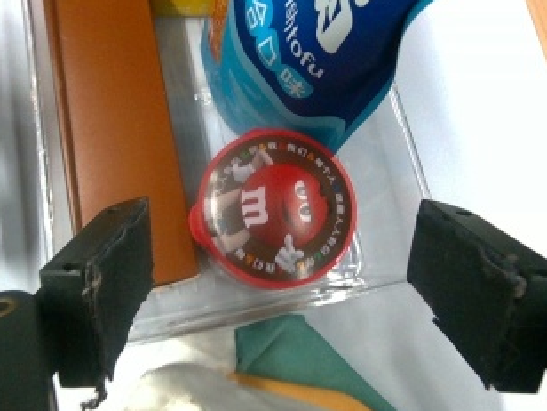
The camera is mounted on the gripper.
blue pouch pixel:
x=311, y=47
distance between the spot at pixel x=173, y=143 and the spot at pixel x=89, y=196:
4.2 centimeters.
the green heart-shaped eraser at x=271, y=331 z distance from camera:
Can't see any green heart-shaped eraser.
camera-to-round red candy tub at x=274, y=207 distance:
14.4 centimeters.
